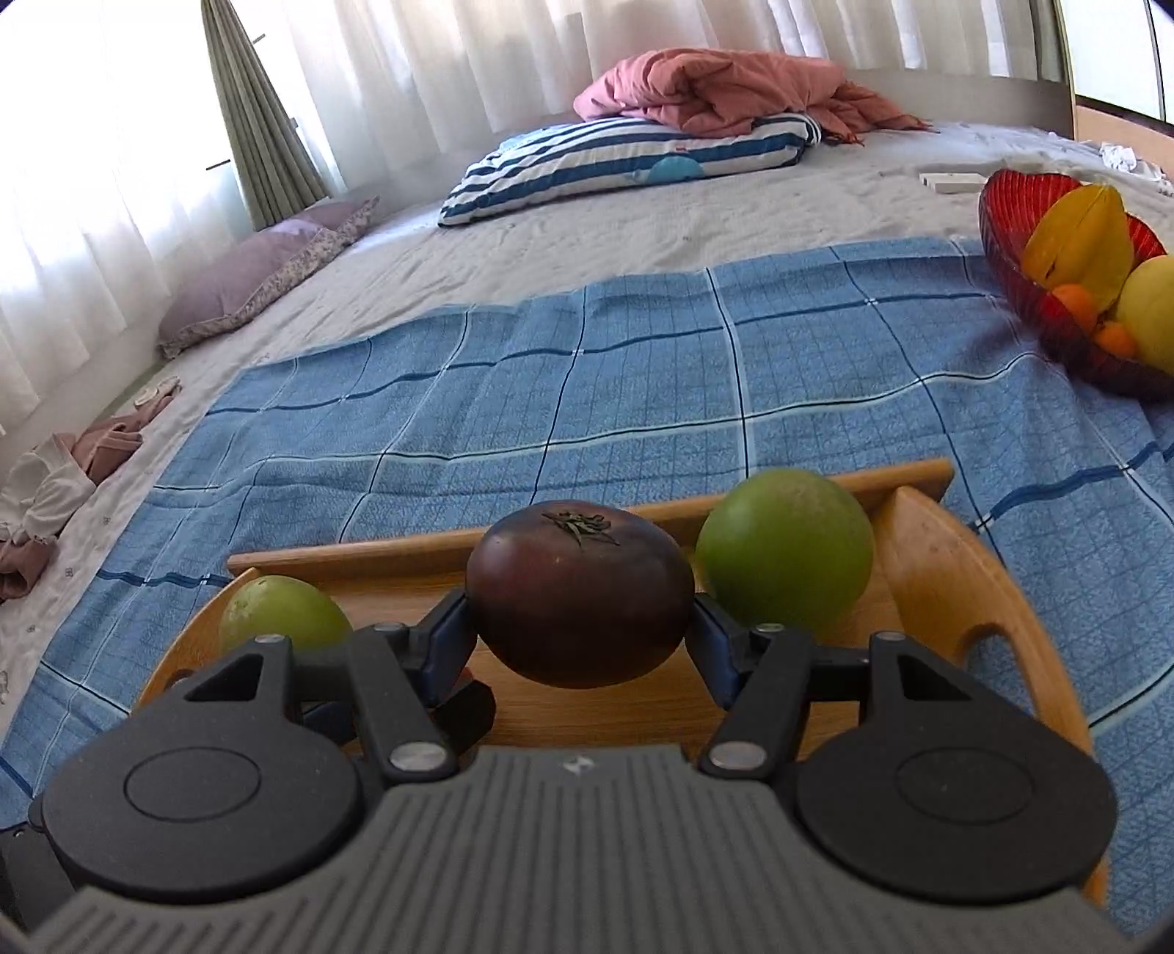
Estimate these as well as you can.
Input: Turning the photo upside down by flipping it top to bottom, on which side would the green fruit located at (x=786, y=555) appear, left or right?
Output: right
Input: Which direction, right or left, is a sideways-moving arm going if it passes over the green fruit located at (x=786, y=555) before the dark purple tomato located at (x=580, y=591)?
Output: left
